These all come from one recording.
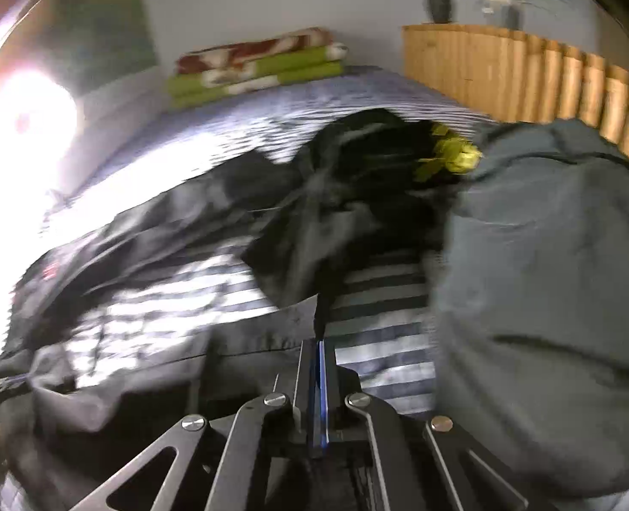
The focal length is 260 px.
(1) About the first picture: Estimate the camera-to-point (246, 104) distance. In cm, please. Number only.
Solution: 72.5
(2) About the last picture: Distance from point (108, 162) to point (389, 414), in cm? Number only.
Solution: 112.8
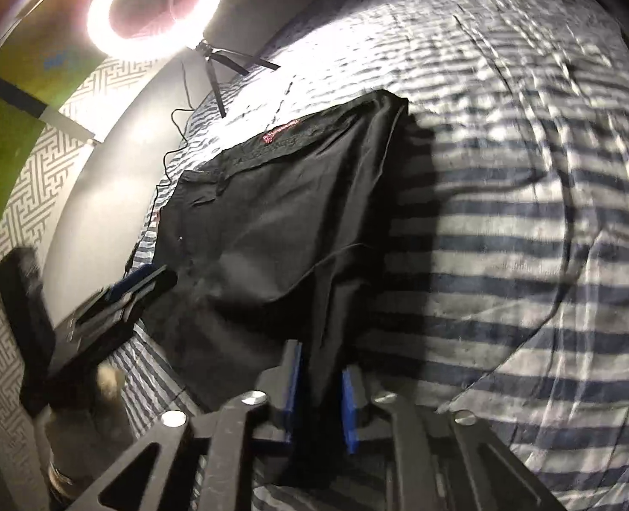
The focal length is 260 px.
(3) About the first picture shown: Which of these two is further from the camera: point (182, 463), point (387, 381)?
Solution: point (387, 381)
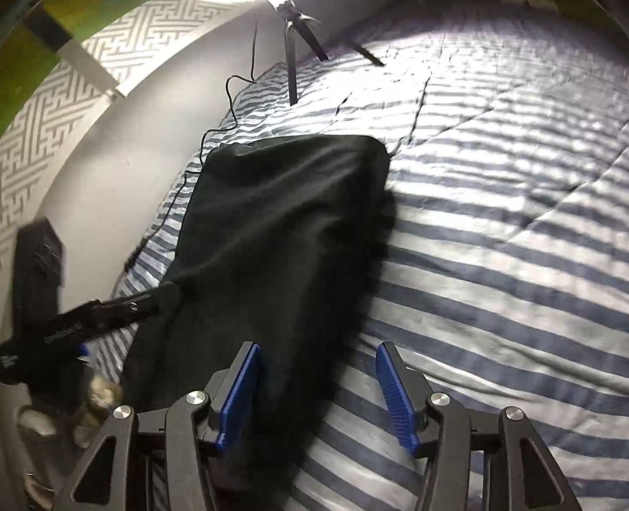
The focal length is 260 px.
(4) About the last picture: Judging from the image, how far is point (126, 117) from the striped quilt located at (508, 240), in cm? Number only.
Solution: 56.7
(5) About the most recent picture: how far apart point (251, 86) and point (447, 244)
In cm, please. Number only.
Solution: 57.8
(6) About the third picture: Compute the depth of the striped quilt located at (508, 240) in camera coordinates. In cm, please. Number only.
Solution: 12.7
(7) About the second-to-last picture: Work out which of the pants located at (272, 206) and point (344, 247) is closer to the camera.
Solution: point (344, 247)
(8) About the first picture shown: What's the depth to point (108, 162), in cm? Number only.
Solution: 72.0
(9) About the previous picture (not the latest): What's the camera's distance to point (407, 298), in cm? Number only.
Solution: 11.8
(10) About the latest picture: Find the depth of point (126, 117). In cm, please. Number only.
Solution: 33.4
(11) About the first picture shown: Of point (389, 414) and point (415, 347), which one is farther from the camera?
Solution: point (415, 347)
